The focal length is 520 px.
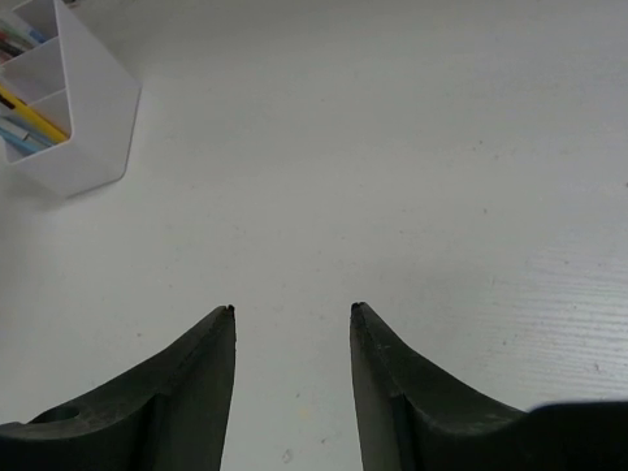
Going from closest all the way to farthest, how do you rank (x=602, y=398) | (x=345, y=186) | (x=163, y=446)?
(x=163, y=446), (x=602, y=398), (x=345, y=186)

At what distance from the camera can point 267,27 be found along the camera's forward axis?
0.56 m

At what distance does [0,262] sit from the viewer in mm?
570

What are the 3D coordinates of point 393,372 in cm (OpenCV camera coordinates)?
(1.4, 2.5, 9.1)

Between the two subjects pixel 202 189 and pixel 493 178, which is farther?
pixel 202 189

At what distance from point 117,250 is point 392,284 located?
0.28m

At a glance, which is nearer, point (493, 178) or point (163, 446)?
point (163, 446)

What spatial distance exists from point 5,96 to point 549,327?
1.678ft

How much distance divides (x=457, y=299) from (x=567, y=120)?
0.15 meters

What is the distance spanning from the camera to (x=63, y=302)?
49.4cm

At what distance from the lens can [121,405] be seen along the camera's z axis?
0.253 ft

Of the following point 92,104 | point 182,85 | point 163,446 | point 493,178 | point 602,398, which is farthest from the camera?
point 182,85

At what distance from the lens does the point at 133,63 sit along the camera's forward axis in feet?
2.12

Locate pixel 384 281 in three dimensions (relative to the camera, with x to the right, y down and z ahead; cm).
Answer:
(5.0, 3.3, 36.4)

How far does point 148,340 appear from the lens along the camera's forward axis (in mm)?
428

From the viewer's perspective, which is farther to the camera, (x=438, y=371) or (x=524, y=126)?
(x=524, y=126)

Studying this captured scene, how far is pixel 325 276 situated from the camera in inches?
15.18

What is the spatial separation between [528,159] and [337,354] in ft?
0.63

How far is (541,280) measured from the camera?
31.9 cm

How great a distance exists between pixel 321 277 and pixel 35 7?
411mm

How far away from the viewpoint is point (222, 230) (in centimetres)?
45.0

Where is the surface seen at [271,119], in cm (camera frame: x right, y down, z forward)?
(-4.1, -11.0, 49.1)

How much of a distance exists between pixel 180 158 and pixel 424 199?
0.26 metres
